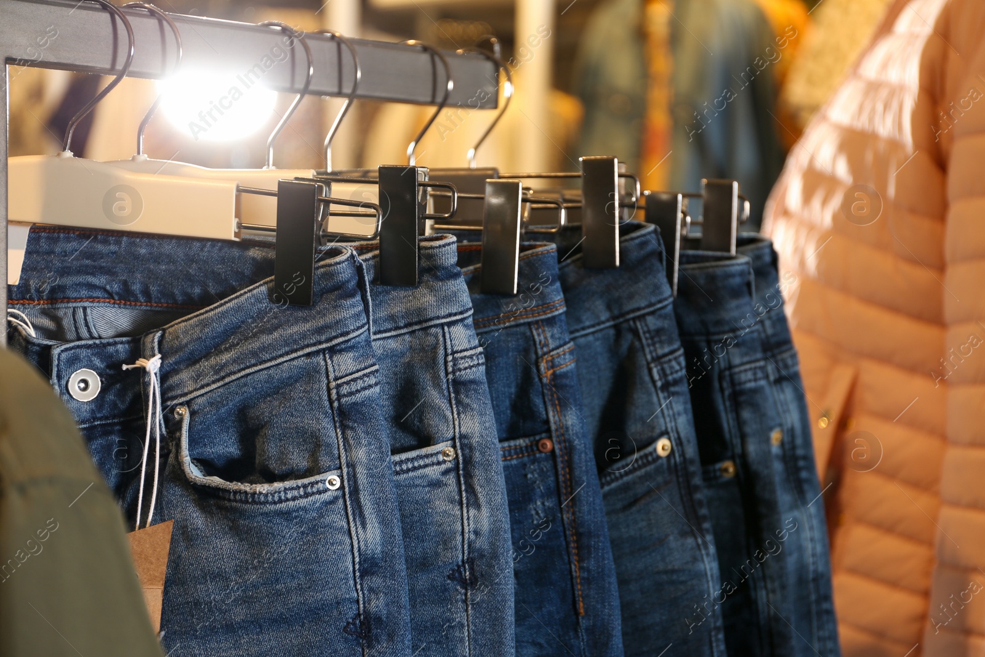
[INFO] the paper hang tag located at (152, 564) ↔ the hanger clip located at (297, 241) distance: 17 cm
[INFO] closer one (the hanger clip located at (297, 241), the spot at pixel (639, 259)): the hanger clip located at (297, 241)
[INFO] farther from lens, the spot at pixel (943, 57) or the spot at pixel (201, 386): the spot at pixel (943, 57)
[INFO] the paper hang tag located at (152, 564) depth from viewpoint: 54 cm
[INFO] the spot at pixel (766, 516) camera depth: 72 cm
